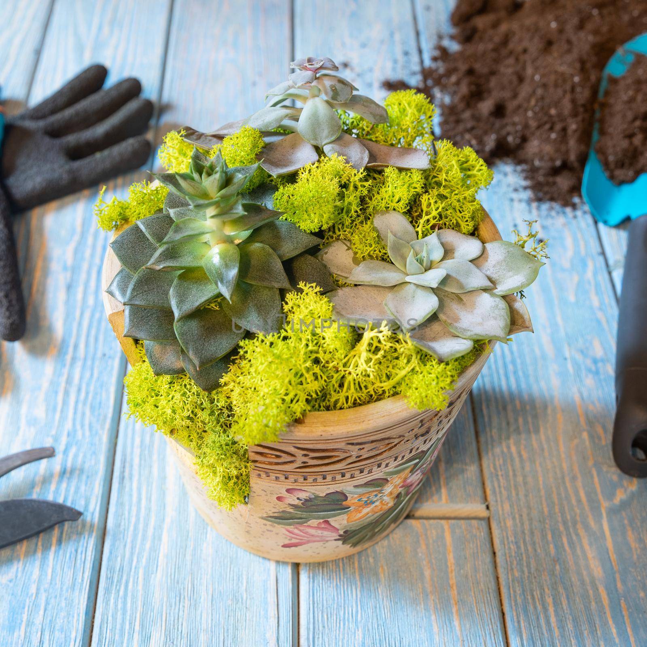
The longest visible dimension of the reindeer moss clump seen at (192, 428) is 9 centimeters.
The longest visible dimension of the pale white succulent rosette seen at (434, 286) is 11 centimeters.
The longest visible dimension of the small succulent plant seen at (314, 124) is 14 centimeters.
